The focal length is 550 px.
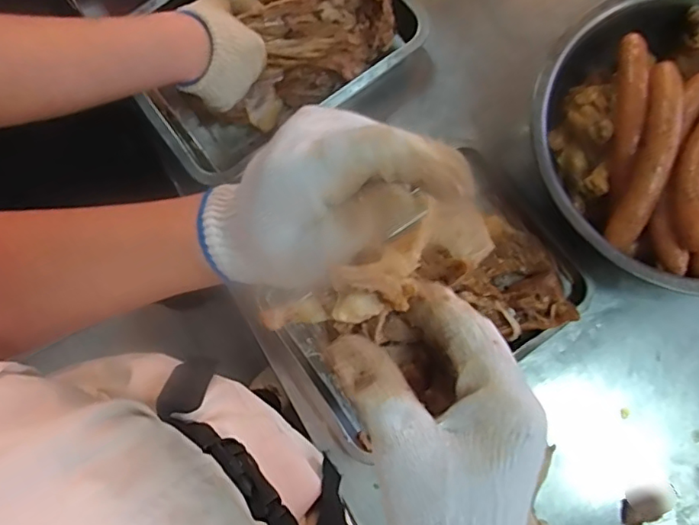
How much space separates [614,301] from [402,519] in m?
0.505

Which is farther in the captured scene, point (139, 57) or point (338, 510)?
point (139, 57)

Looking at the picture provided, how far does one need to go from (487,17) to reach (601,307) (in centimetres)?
42.0

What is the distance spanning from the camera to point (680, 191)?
0.551m

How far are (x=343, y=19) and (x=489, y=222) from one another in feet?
0.983

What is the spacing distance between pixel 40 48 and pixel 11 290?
212 millimetres

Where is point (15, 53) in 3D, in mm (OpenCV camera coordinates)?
(-242, -151, 395)

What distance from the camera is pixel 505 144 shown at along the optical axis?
2.290 ft

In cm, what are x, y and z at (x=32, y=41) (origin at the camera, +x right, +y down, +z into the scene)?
(-23.4, -16.3, 40.3)

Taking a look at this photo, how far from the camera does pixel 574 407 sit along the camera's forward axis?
63.1 centimetres

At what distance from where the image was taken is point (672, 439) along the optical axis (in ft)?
2.007

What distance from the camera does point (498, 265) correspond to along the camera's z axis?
2.055 ft

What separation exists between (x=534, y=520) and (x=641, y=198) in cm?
36.1

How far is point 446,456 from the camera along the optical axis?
23.6cm

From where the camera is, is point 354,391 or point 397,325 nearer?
point 354,391

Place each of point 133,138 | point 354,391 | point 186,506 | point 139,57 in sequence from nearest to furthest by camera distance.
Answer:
point 354,391, point 186,506, point 139,57, point 133,138

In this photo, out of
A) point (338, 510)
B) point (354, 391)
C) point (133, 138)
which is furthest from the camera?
point (133, 138)

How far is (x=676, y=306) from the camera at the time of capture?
63.4 centimetres

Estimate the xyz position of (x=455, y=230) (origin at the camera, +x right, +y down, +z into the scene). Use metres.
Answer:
(0.057, -0.017, 0.296)

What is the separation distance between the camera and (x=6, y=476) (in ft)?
0.686

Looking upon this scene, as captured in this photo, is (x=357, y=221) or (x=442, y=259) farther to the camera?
(x=442, y=259)

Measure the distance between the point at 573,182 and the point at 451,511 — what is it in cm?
50.4

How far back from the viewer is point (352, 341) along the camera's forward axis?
0.820 feet
